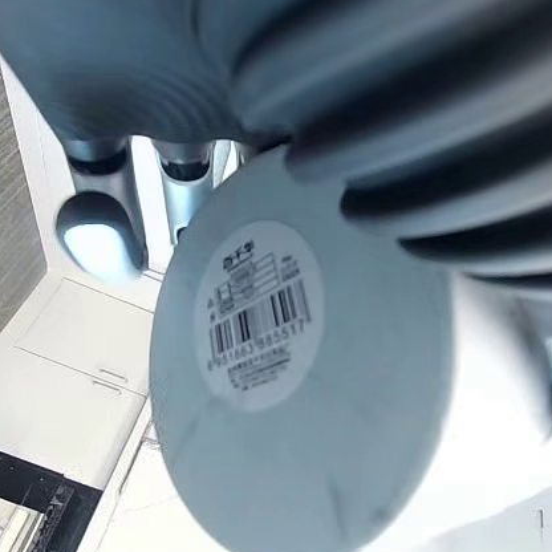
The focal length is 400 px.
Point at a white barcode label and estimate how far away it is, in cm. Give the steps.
Location: (259, 300)
Edge pixels: (258, 223), (258, 409)
Apparent span = 409 - 223 = 186 px
Actual span: about 4.1 cm
Distance from the camera = focal length * actual span / apparent span = 400 * 4.1 / 186 = 8.8 cm
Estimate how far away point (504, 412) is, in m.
0.068
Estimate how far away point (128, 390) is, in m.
1.507
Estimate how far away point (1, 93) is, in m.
1.213
